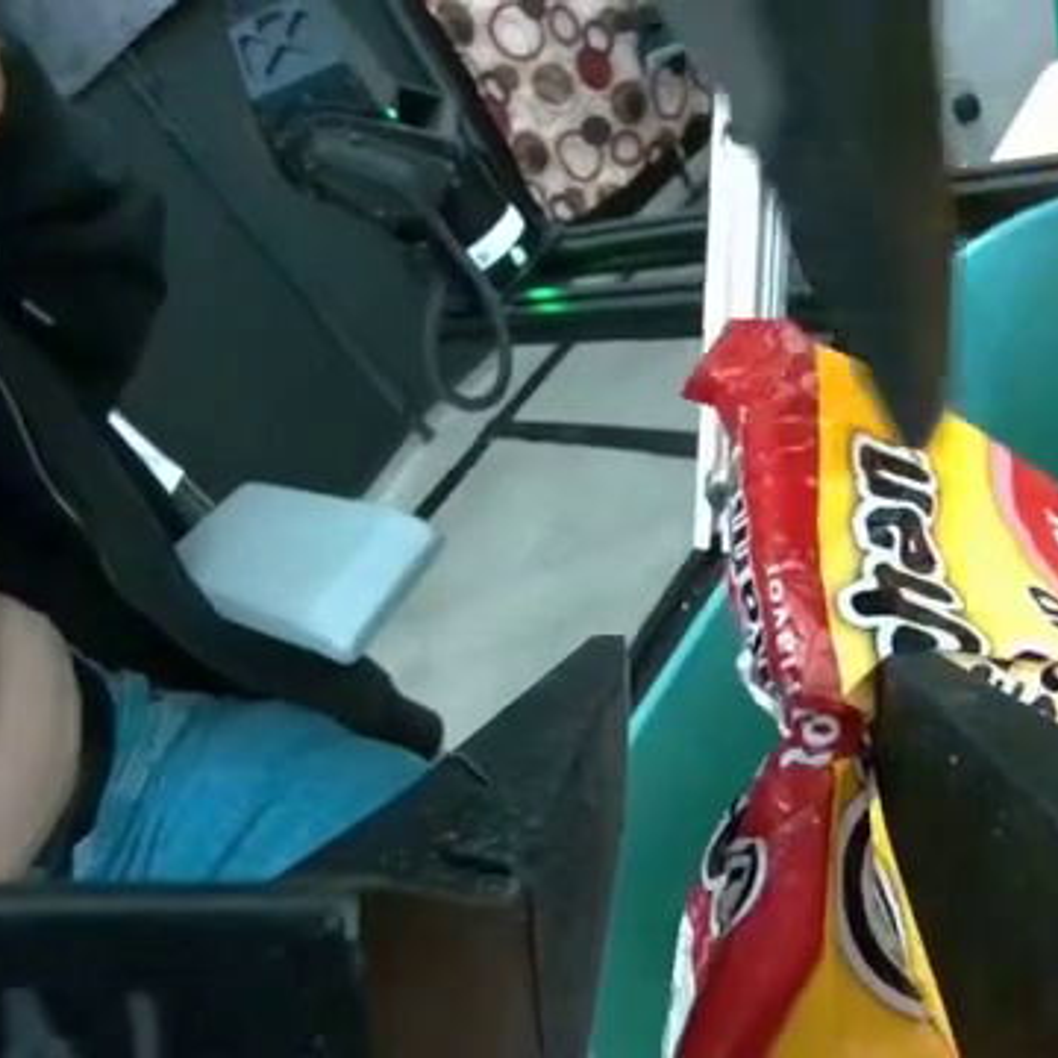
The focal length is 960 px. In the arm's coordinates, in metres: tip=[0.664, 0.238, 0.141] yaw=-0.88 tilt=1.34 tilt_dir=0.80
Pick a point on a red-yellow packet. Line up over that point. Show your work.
Red-yellow packet: at (903, 548)
Going straight down, the gripper lands at: (769, 693)
Offset right in the image: about 0.019 m
Offset up in the image: about 0.008 m
Image right, in the arm's axes = (cos(yaw), sin(yaw)) = (cos(-0.88), sin(-0.88)) = (0.637, -0.771)
Image up, in the arm's axes = (-sin(yaw), cos(yaw)) = (0.771, 0.637)
Move = offset right * image right + offset up * image up = 0.019 * (0.637, -0.771) + 0.008 * (0.771, 0.637) = (0.018, -0.010) m
Goal = tip + move = (0.664, 0.238) + (0.018, -0.010) = (0.682, 0.228) m
Length of the move = sqrt(0.018^2 + (-0.010)^2) = 0.021 m
Lined up before the move (within 0.02 m)? 0.021 >= 0.02, so no
